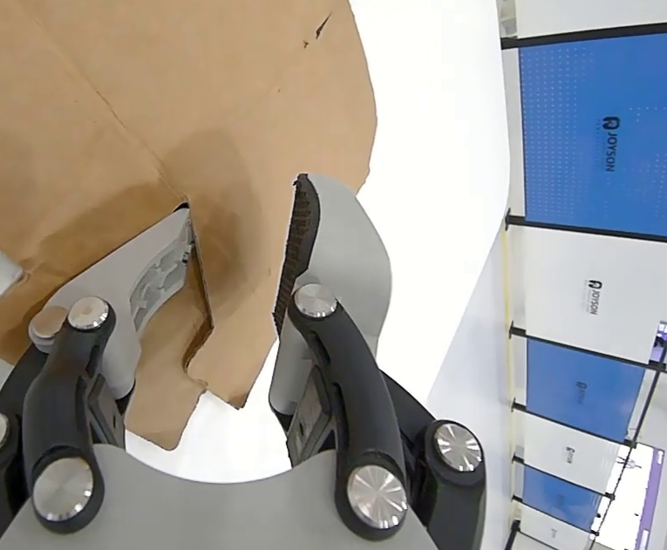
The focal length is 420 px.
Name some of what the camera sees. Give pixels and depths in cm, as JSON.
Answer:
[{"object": "carton", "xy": [120, 17], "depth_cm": 9.4}]

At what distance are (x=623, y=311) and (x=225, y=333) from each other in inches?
151.23

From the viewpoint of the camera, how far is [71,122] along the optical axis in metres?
0.090

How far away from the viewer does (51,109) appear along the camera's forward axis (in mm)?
85

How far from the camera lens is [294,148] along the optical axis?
166mm

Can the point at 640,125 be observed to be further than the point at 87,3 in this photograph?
Yes

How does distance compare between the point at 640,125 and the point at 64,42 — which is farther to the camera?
the point at 640,125

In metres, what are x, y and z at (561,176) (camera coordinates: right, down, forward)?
(1.401, -0.615, 2.905)

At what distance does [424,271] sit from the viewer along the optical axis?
312 millimetres

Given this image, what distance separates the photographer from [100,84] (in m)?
0.094

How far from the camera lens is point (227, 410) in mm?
166

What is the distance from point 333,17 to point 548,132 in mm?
2962

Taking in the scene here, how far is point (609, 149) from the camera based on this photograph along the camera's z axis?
2667 mm

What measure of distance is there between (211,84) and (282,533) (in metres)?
0.118

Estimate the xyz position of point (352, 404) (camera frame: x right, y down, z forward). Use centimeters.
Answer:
(0.2, 2.1, 7.5)

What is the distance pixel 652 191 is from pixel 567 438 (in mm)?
2679

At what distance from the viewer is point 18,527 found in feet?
0.173
